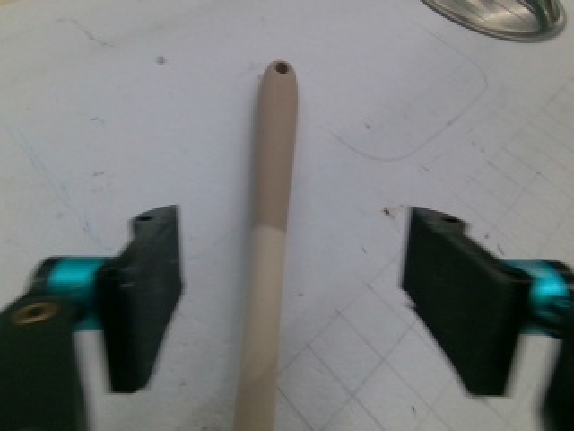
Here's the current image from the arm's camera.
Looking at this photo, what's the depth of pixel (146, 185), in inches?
6.8 inches.

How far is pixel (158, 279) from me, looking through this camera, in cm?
It's about 8.1 centimetres away.

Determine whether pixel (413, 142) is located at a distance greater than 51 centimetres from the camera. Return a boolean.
false

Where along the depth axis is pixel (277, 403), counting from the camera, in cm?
13.7 centimetres, roughly.

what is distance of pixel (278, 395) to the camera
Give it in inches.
That's 5.4 inches.

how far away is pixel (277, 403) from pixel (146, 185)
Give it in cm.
Roughly 10.6 centimetres.

